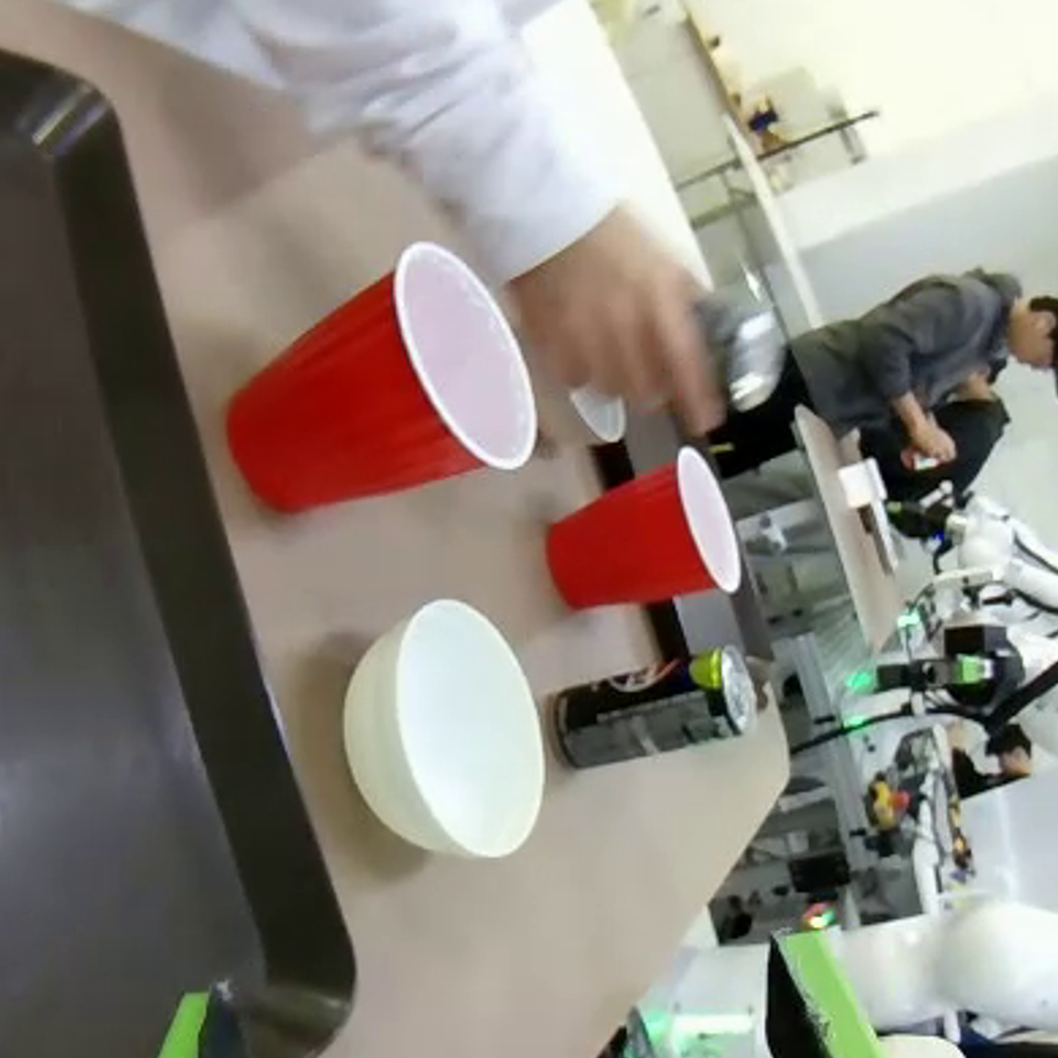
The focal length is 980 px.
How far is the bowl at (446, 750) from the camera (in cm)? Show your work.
True span ≈ 10.7 cm
Opposite edges: (444, 600), (444, 853)
Apparent span = 853 - 600 = 253 px
Depth = focal length * true span / apparent span = 980 * 10.7 / 253 = 41.4 cm
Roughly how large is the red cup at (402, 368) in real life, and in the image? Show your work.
True span ≈ 12.3 cm
Opposite edges: (232, 402), (517, 346)
Apparent span = sqrt((517 - 232)^2 + (402 - 346)^2) = 290 px
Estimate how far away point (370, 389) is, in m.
0.358
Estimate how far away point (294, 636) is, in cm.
41.4
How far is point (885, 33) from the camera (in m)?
2.981
